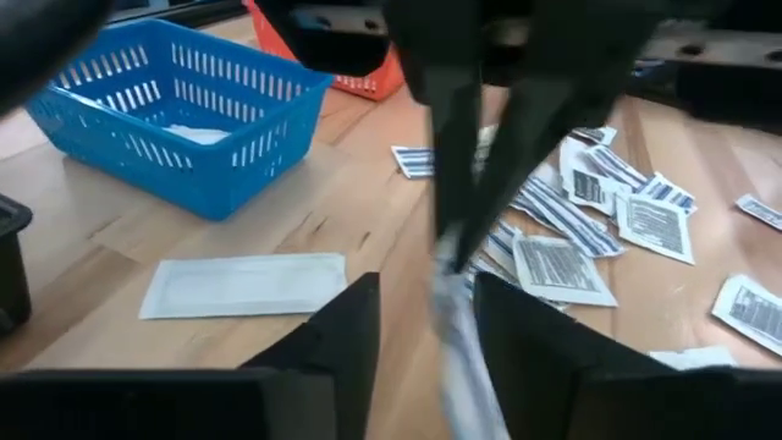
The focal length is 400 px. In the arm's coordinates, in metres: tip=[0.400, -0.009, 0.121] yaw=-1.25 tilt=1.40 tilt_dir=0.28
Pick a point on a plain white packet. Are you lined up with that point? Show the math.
Plain white packet: at (270, 285)
Spot straight below the gripper: (430, 292)
Offset right in the picture ≈ -0.058 m
Offset up in the picture ≈ 0.066 m
Picture right, in the arm's axes = (cos(yaw), sin(yaw)) = (cos(-1.25), sin(-1.25)) = (0.315, -0.949)
Picture up, in the arm's axes = (-sin(yaw), cos(yaw)) = (0.949, 0.315)
Move = offset right × picture right + offset up × picture up = -0.058 × (0.315, -0.949) + 0.066 × (0.949, 0.315) = (0.044, 0.076) m
New position = tip + move = (0.400, -0.009) + (0.044, 0.076) = (0.444, 0.067) m
Length of the move = √(0.044² + 0.076²) = 0.088 m
Lined up (within 0.02 m)? 0.088 ≥ 0.02, so no
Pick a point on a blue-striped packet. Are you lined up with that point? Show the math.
Blue-striped packet: at (661, 190)
Spot straight below the gripper: (430, 292)
Offset right in the picture ≈ 0.207 m
Offset up in the picture ≈ 0.194 m
Picture right, in the arm's axes = (cos(yaw), sin(yaw)) = (cos(-1.25), sin(-1.25)) = (0.315, -0.949)
Picture up, in the arm's axes = (-sin(yaw), cos(yaw)) = (0.949, 0.315)
Move = offset right × picture right + offset up × picture up = 0.207 × (0.315, -0.949) + 0.194 × (0.949, 0.315) = (0.249, -0.135) m
New position = tip + move = (0.400, -0.009) + (0.249, -0.135) = (0.649, -0.144) m
Length of the move = √(0.249² + (-0.135)²) = 0.283 m
Lined up (within 0.02 m)? 0.283 ≥ 0.02, so no
